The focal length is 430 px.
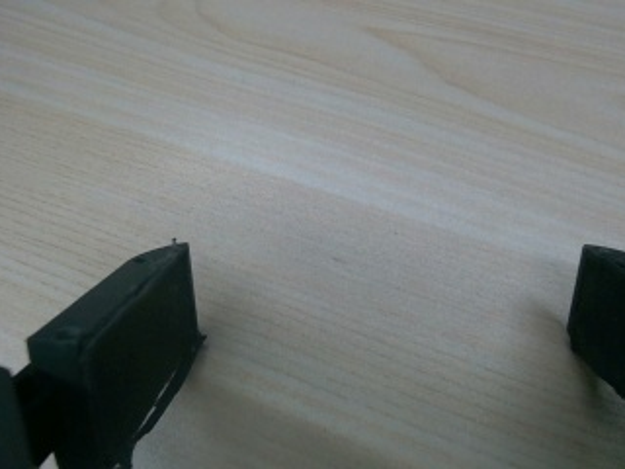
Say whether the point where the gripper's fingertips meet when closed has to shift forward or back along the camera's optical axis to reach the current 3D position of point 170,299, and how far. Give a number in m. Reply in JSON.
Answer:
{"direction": "back", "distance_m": 0.037}

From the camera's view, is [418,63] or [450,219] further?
[418,63]

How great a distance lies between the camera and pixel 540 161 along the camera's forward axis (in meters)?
0.119

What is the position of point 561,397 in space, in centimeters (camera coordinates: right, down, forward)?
(5.5, 3.6, 9.0)

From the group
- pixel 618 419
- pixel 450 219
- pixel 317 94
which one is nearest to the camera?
pixel 618 419

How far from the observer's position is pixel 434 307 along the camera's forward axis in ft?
0.333

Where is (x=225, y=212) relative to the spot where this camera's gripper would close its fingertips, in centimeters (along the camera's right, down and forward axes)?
(-4.1, -1.3, 0.7)

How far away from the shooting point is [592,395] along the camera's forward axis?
0.293 ft

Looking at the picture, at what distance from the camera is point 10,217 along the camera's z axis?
12.3 centimetres

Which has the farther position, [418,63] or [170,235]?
[418,63]

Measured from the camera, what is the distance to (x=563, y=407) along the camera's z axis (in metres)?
0.089

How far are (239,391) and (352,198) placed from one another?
57 millimetres

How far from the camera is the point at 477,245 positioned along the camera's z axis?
10.8cm

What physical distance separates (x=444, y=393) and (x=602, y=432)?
3.4 cm

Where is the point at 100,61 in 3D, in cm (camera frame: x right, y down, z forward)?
(-7.3, -6.0, 15.1)

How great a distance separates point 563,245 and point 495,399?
4.5 cm

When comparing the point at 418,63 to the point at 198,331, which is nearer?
the point at 198,331

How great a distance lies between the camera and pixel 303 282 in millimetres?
107

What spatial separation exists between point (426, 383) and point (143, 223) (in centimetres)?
8.4

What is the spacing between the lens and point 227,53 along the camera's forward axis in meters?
0.149

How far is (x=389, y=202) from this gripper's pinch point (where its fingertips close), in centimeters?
1.7

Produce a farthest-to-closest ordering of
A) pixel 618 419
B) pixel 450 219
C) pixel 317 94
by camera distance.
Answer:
pixel 317 94 → pixel 450 219 → pixel 618 419

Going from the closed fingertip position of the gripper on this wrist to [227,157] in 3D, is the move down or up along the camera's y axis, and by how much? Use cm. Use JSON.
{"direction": "up", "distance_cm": 2.9}

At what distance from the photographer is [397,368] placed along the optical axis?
0.096m

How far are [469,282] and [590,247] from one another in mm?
30

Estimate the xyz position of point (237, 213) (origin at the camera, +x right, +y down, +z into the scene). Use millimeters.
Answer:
(-20, -6, 118)

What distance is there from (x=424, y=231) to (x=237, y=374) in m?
0.059
